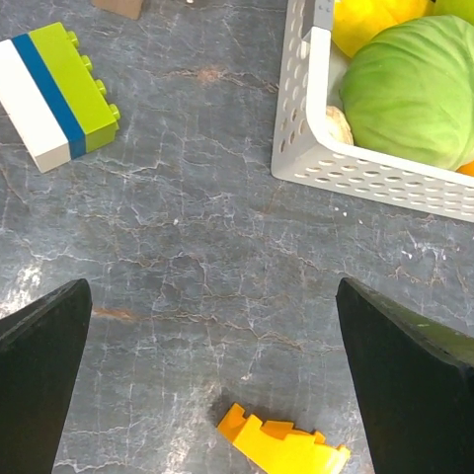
### Imagine wiping the image blank with a sideways stroke beginning at the left border. Does the white basket @ column 315, row 162 vanish ahead of the centre point?
no

### If the camera were rotated 180 degrees about its viewing axis, would the toy block @ column 19, row 94 appear to the right of the gripper?
yes

